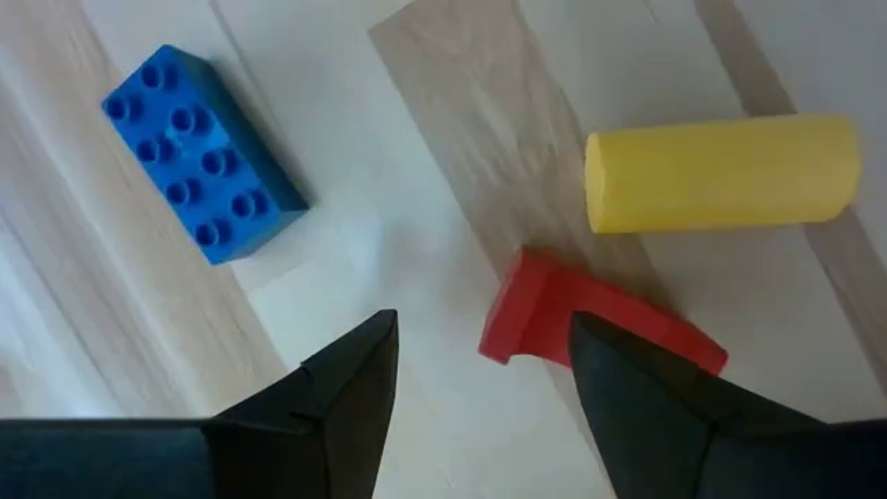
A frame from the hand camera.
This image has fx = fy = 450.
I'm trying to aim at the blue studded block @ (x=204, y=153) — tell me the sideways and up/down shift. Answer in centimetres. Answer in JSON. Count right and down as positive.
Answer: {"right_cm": -8.5, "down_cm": -3.7}
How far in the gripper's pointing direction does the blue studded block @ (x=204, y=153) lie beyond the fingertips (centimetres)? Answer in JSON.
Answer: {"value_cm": 4.4}
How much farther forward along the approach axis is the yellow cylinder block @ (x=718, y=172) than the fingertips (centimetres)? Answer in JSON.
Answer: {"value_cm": 1.6}
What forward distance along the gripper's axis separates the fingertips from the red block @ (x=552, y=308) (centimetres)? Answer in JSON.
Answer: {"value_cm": 2.0}
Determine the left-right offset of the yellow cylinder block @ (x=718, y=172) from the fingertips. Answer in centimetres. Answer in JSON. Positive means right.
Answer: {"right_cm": 5.8}
